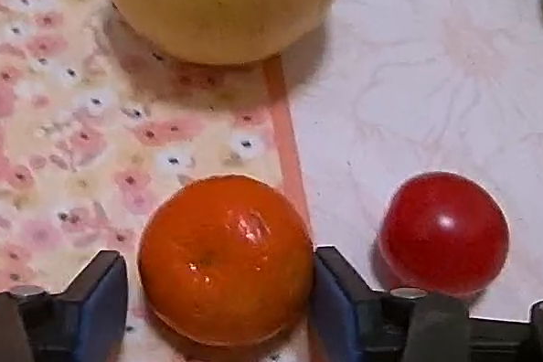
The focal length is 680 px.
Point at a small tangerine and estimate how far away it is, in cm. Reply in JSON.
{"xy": [226, 260], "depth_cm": 13.7}
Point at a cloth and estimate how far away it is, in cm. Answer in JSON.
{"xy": [459, 63], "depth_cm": 22.0}
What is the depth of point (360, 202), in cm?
18.6
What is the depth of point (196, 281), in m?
0.137
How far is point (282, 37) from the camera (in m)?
0.186
